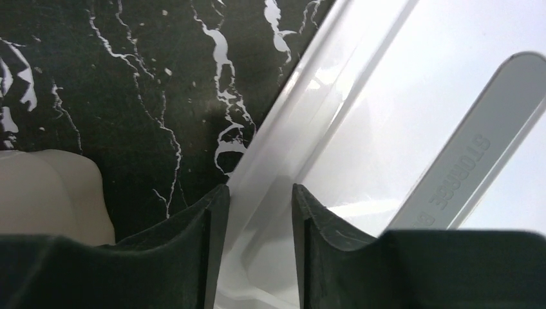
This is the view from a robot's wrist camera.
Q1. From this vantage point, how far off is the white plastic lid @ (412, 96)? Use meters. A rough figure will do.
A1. approx. 0.15 meters

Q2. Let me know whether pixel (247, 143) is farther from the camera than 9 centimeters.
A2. yes

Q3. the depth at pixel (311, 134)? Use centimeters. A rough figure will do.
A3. approx. 16 centimeters

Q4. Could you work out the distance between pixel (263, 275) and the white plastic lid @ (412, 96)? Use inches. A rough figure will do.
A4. approx. 5 inches

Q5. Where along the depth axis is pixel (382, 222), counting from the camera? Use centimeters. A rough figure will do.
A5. approx. 17 centimeters

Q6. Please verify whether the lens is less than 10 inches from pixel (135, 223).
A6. yes

